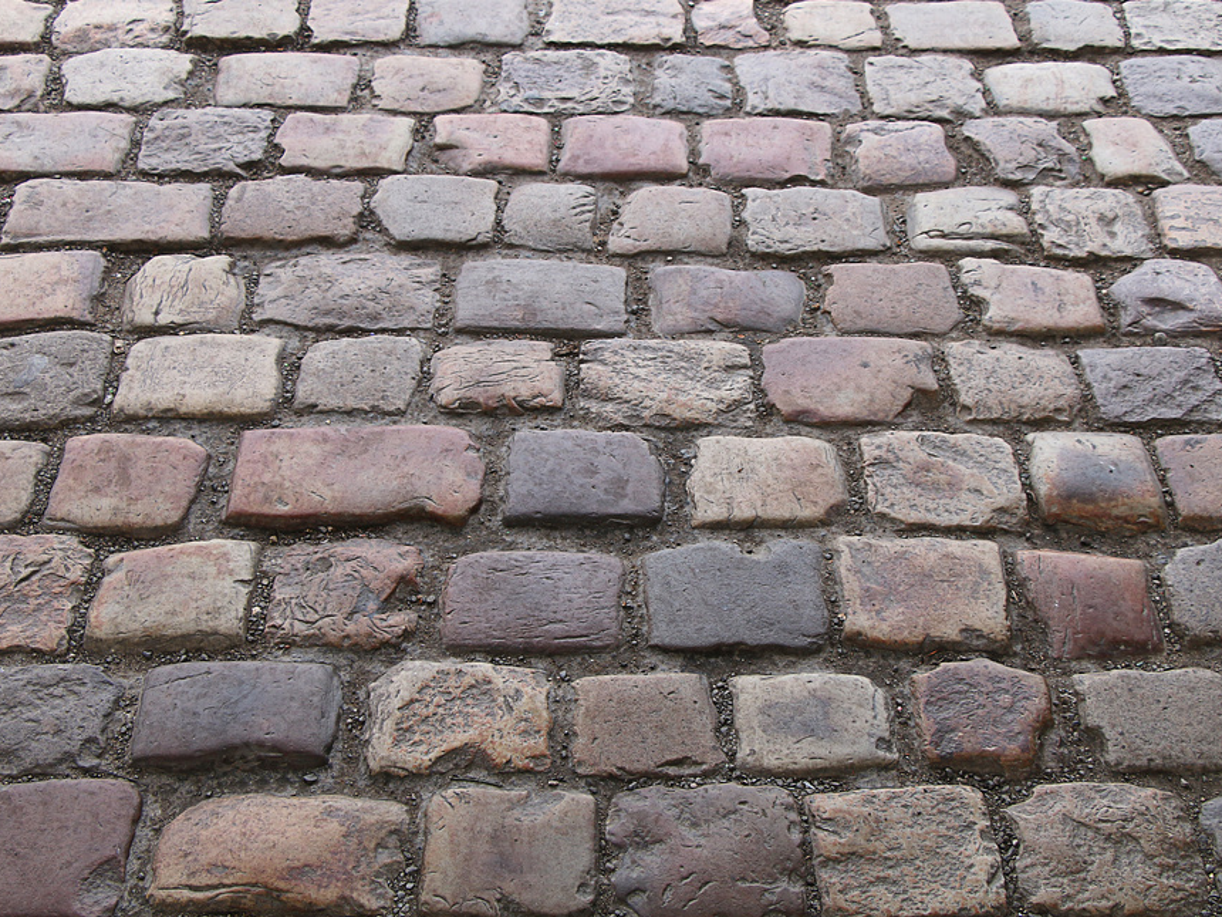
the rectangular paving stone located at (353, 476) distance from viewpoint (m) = 1.3
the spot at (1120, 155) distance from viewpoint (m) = 1.6
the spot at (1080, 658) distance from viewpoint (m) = 1.2
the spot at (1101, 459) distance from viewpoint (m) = 1.3
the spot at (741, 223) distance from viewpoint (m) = 1.5
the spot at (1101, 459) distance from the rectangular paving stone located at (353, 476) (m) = 0.7
